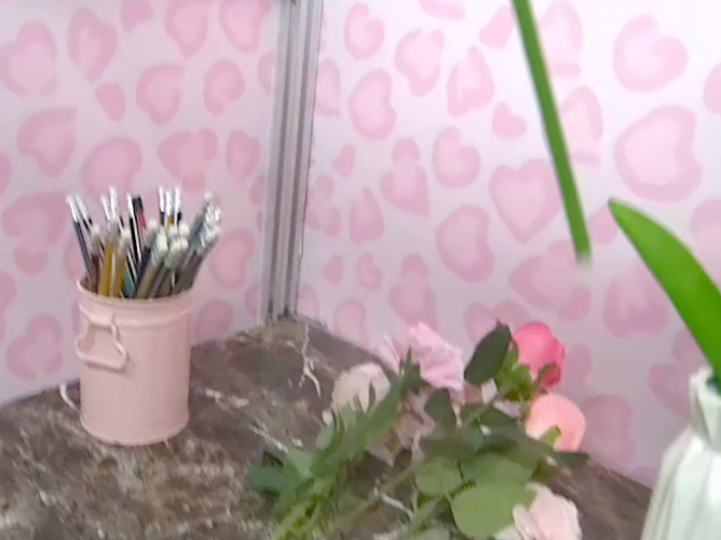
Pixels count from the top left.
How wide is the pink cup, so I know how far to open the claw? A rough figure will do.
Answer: about 0.08 meters
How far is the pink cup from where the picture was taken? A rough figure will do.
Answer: about 0.55 meters
